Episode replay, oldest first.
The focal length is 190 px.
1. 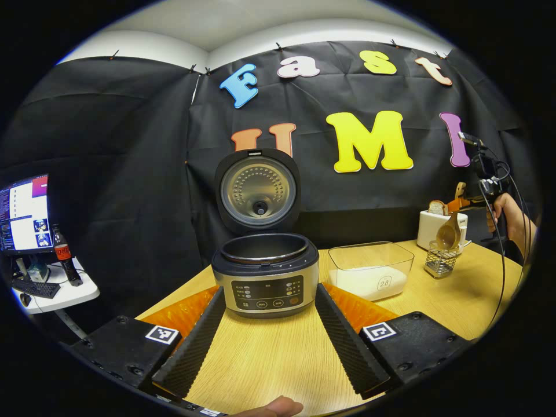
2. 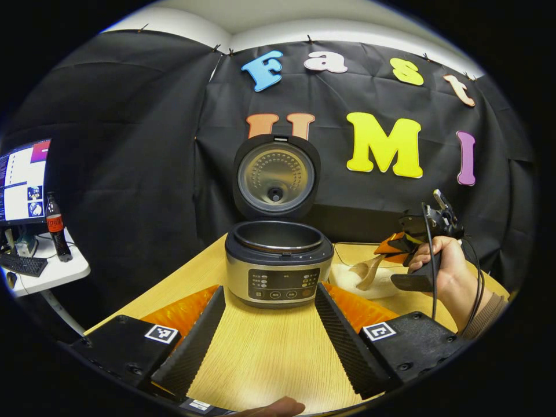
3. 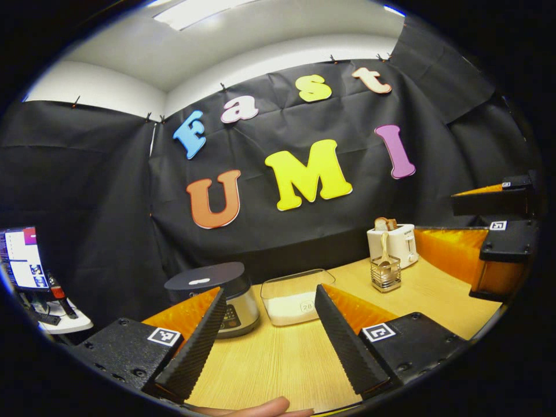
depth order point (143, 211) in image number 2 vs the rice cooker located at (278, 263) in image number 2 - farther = point (143, 211) in image number 2
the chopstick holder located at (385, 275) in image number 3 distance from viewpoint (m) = 0.400
